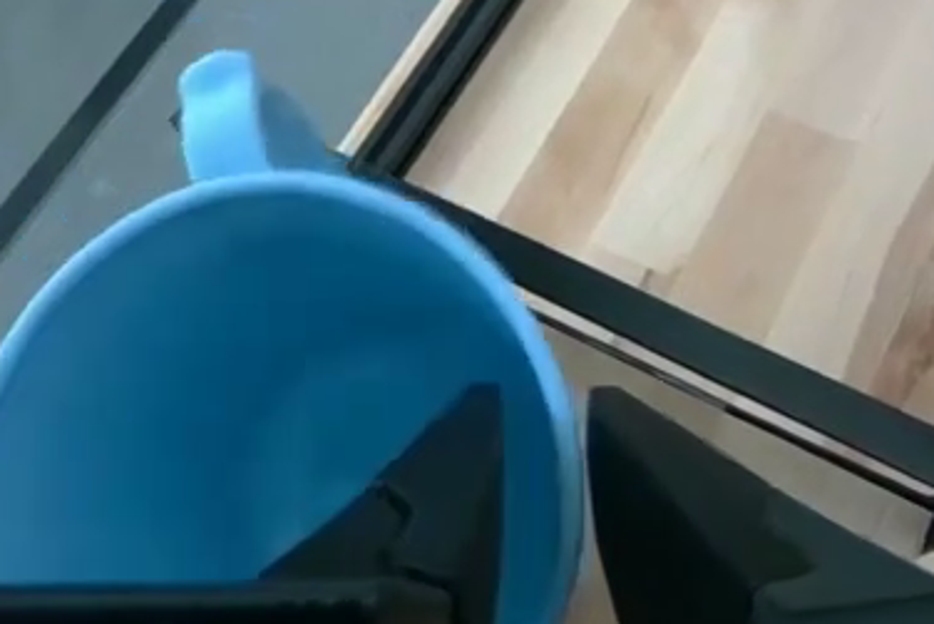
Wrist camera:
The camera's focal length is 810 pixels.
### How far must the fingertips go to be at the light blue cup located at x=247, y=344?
approximately 67 millimeters

